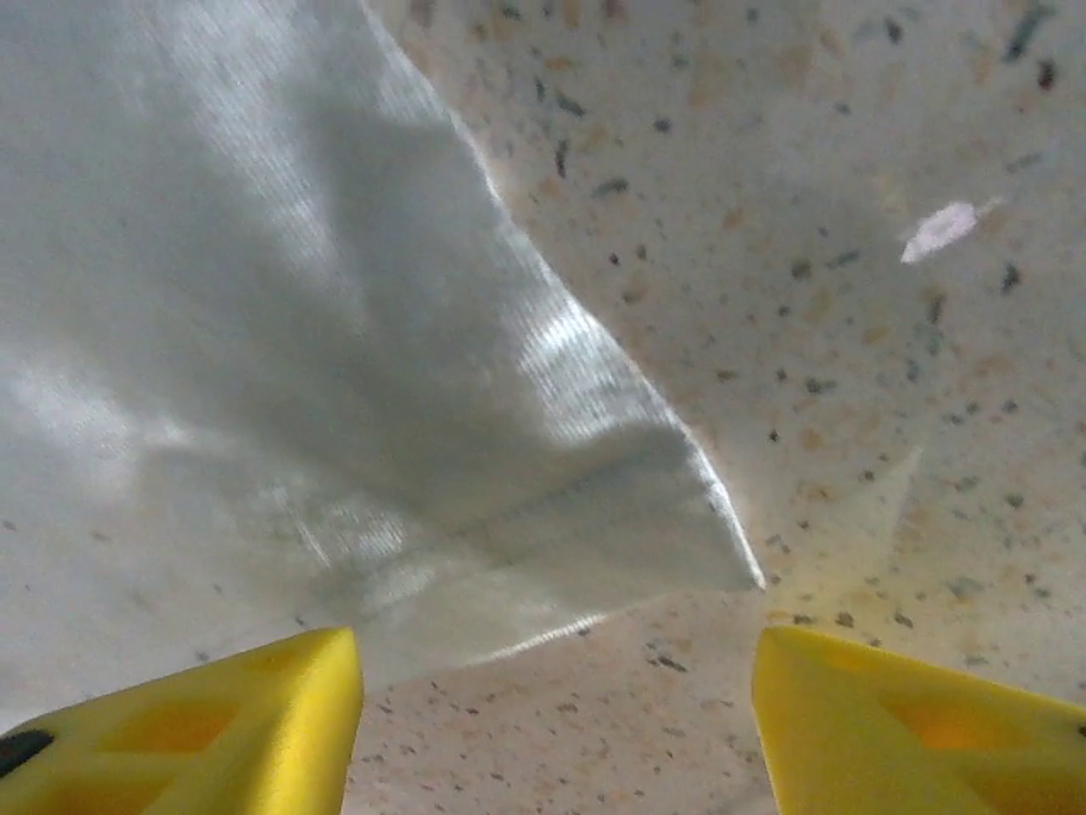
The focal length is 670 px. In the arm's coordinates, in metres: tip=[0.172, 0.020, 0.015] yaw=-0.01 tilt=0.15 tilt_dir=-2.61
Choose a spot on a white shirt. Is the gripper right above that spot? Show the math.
White shirt: pixel (255, 338)
Spot straight below the gripper: (560, 626)
Offset right in the image ≈ -0.037 m
Offset up in the image ≈ 0.044 m
Image right, in the arm's axes = (cos(yaw), sin(yaw)) = (cos(-0.01), sin(-0.01)) = (1.000, -0.010)
Image up, in the arm's axes = (-sin(yaw), cos(yaw)) = (0.010, 1.000)
Move = offset right · image right + offset up · image up = -0.037 · (1.000, -0.010) + 0.044 · (0.010, 1.000) = (-0.037, 0.044) m
New position = tip + move = (0.172, 0.020) + (-0.037, 0.044) = (0.135, 0.064) m
Length of the move = √((-0.037)² + 0.044²) = 0.057 m
Lined up (within 0.02 m)? 0.057 ≥ 0.02, so no
